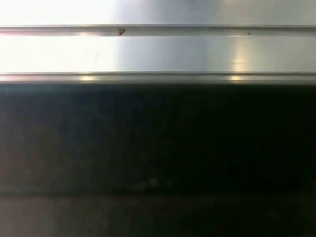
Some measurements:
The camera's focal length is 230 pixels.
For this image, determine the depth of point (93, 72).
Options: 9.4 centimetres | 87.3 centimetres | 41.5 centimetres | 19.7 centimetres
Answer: 19.7 centimetres
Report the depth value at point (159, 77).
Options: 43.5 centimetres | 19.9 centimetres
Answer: 19.9 centimetres
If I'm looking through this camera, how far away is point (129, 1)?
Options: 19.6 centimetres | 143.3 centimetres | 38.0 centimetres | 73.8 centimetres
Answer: 19.6 centimetres
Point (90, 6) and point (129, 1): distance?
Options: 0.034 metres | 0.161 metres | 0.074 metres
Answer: 0.034 metres
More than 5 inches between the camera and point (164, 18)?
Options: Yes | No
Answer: Yes
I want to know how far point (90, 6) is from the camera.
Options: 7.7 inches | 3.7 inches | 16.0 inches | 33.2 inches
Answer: 7.7 inches
